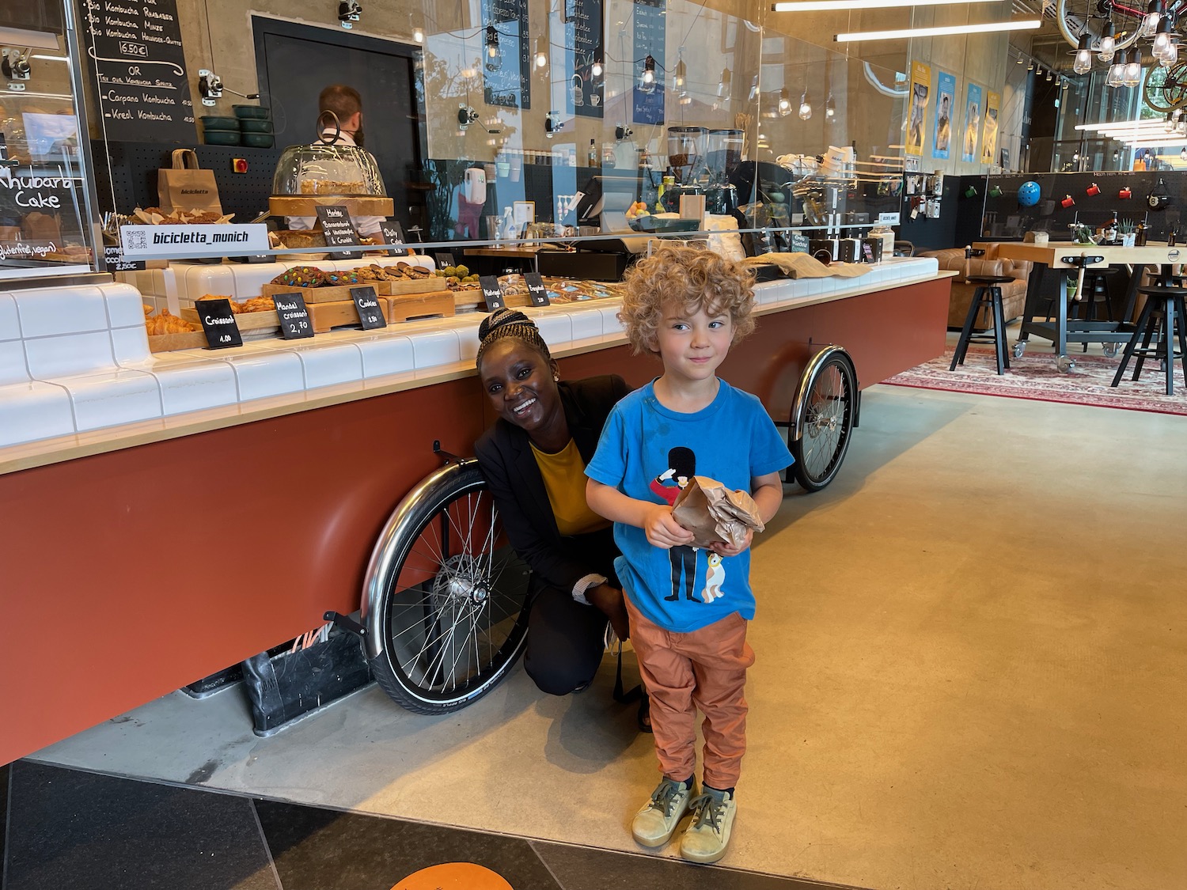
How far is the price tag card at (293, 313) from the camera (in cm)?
214.5
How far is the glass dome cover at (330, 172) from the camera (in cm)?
293.0
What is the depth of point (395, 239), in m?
2.658
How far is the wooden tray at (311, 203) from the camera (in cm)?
264.3
